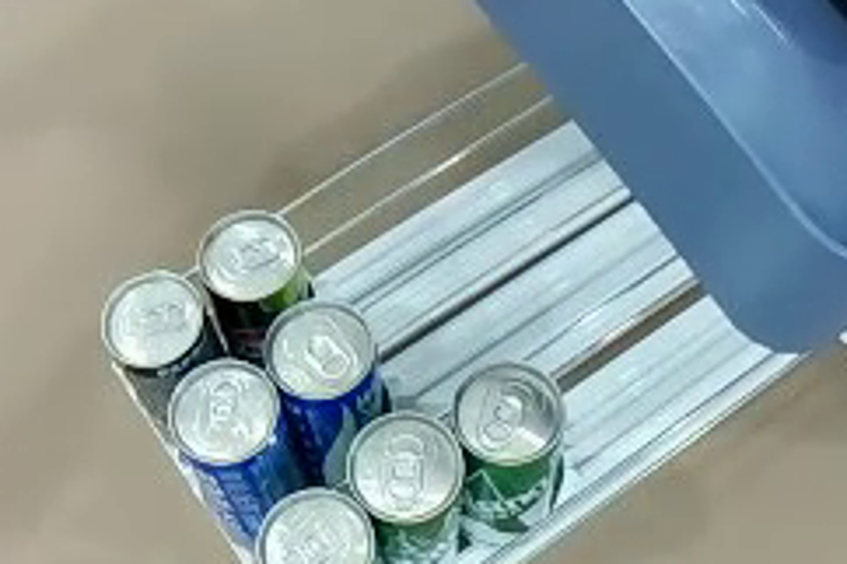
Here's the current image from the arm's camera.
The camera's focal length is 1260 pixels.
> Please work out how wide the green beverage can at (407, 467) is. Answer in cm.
about 4.5 cm
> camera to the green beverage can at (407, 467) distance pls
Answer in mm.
about 555 mm
